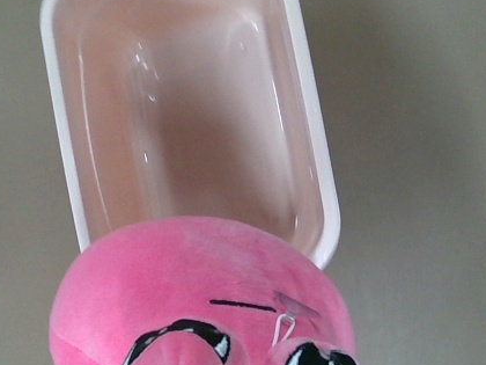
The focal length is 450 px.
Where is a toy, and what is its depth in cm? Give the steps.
Position in the image: (188, 303)
Edge pixels: (53, 308), (354, 356)
Size in pixels = sqrt((354 - 53)^2 + (356 - 308)^2) = 305 px
Actual size ≈ 15.3 cm
Depth = focal length * actual size / size in pixels = 450 * 15.3 / 305 = 22.6 cm
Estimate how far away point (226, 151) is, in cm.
52.9
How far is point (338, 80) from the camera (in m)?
0.511
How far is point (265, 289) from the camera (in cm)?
22.5
